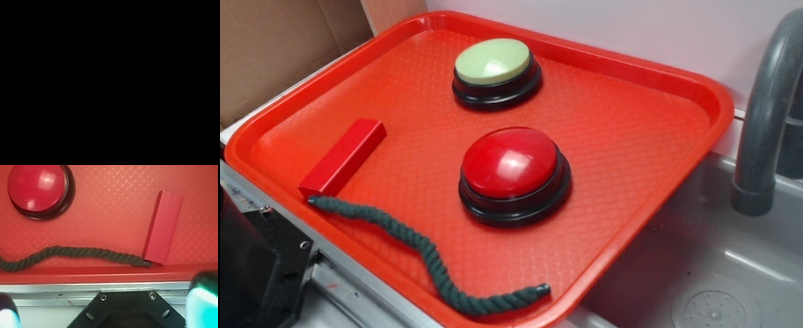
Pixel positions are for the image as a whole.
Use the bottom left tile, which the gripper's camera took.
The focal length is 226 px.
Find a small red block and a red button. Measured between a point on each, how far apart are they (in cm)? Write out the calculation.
Small red block: pixel (163, 226), depth ≈ 29.2 cm
Red button: pixel (38, 183), depth ≈ 26.8 cm
Difference across the image ≈ 16.3 cm
Depth difference = 29.2 − 26.8 = 2.4 cm
Straight-line distance = √(difference across the image² + depth difference²) = √(16.3² + 2.4²) = 16.5 cm
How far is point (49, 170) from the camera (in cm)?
26.9
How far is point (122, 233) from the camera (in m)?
0.30
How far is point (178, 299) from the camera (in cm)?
28.9
